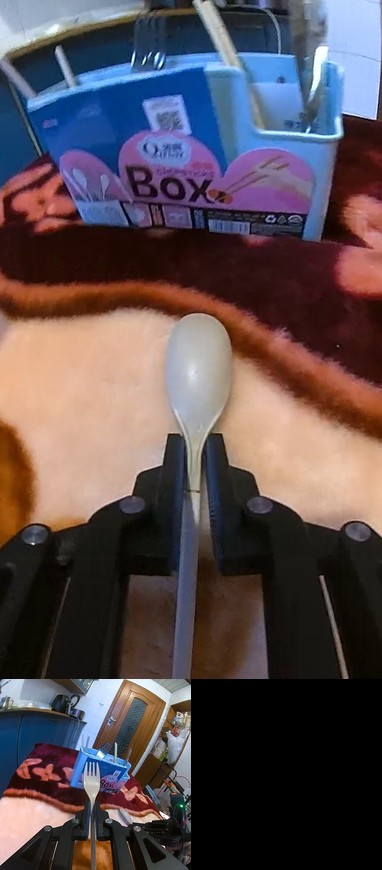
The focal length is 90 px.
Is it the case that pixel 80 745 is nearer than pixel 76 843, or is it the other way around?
pixel 76 843

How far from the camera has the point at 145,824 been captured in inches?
7.30

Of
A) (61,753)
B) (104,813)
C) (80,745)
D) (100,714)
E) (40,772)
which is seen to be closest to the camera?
(104,813)

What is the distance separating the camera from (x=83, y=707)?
4.175ft

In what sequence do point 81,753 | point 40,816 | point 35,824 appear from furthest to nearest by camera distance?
point 81,753
point 40,816
point 35,824

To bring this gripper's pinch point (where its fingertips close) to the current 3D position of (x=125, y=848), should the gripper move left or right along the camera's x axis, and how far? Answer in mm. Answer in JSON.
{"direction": "right", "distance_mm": 25}

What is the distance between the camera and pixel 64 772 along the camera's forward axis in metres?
0.305

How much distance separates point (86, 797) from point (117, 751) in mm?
1423

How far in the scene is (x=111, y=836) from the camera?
0.199ft

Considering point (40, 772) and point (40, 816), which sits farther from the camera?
point (40, 772)

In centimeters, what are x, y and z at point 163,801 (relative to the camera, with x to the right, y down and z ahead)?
(54.6, 20.5, 55.5)

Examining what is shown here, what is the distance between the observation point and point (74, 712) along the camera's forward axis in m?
1.122

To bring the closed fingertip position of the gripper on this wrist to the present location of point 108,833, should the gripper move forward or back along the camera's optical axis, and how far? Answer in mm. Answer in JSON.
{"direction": "back", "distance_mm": 63}

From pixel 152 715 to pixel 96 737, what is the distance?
113.2 centimetres

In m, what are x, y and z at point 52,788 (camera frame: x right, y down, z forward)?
(-0.115, 0.036, 0.222)

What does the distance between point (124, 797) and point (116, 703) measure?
152.4cm

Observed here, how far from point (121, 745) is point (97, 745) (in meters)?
0.421

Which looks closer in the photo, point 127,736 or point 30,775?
point 30,775

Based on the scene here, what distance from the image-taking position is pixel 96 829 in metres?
0.071

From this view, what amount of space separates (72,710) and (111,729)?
706 mm

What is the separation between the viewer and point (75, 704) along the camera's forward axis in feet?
3.975

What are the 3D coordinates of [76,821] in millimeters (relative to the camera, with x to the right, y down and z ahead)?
(-18, 43, 75)

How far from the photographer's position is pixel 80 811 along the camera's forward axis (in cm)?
9.4

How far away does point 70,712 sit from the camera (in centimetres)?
111.1

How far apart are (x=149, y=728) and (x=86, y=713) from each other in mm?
1112

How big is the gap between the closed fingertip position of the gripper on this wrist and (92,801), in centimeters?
1.3

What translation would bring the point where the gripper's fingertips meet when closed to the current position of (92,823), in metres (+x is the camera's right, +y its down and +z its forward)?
(0.000, 0.019, -0.028)
